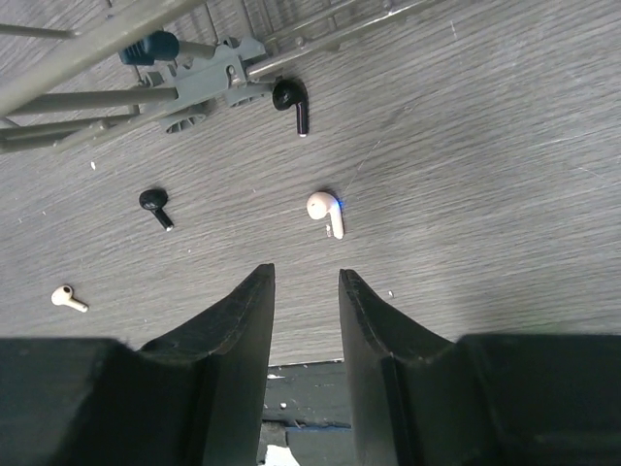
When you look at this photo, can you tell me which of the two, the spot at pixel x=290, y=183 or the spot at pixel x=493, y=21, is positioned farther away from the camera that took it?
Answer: The spot at pixel x=290, y=183
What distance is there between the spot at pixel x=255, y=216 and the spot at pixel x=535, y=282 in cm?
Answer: Approximately 17.2 centimetres
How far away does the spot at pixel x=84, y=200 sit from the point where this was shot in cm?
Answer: Approximately 29.8 centimetres
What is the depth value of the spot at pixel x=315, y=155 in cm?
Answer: Approximately 22.4 centimetres
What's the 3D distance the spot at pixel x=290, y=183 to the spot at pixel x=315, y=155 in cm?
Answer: Approximately 2.5 centimetres
